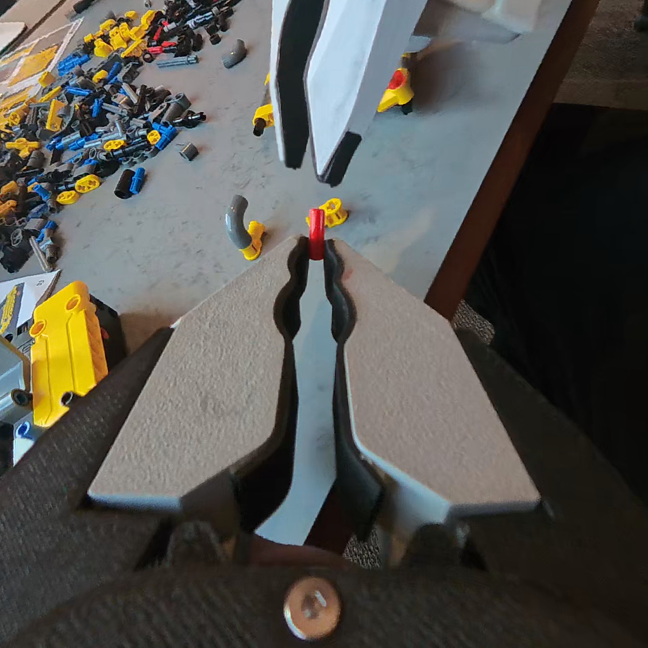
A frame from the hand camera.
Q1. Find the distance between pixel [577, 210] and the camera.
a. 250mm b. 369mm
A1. a.

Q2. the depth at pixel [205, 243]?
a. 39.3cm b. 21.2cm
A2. b.

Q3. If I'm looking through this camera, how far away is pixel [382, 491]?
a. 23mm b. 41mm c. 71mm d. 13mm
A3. c.

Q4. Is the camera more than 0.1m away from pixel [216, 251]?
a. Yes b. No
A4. a.

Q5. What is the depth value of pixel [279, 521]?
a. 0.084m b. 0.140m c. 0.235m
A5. b.

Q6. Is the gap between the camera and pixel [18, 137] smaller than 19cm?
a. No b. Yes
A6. a.

